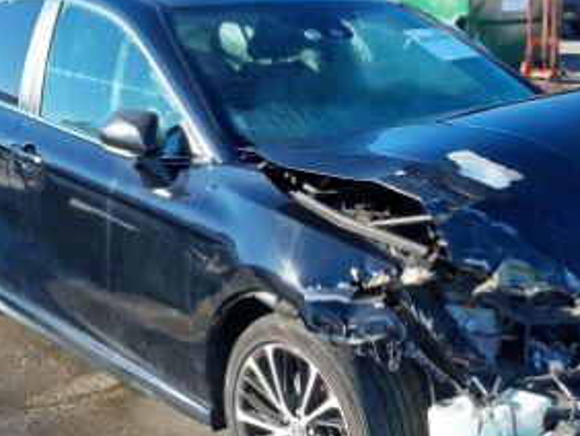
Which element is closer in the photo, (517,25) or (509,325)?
(509,325)

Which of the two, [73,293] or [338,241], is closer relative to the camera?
[338,241]

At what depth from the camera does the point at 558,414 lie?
2511 mm

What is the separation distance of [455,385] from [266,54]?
1.73 meters

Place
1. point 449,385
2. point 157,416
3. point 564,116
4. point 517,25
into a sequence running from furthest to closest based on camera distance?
point 517,25, point 157,416, point 564,116, point 449,385

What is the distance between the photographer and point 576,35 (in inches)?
832

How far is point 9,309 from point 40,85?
103 cm

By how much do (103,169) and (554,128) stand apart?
1608 mm

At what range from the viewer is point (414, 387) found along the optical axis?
9.68ft

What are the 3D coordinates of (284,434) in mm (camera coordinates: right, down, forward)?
(-16, 687, 3285)

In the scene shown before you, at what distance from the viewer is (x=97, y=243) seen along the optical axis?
3.90m

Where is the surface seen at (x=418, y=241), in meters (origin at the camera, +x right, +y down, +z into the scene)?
(0.37, 0.07, 3.00)

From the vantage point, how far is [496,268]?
9.19ft

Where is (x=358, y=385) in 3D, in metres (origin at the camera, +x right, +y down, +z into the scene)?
(0.19, 0.47, 2.92)

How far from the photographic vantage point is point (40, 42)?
14.7 ft

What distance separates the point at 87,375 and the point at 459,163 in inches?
92.0

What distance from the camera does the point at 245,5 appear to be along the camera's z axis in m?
4.22

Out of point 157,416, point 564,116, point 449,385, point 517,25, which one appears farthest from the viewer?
point 517,25

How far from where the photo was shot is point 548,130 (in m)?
3.52

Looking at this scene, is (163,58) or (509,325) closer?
(509,325)

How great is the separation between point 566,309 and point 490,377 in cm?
30

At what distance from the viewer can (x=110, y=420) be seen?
170 inches

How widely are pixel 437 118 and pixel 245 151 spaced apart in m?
0.75
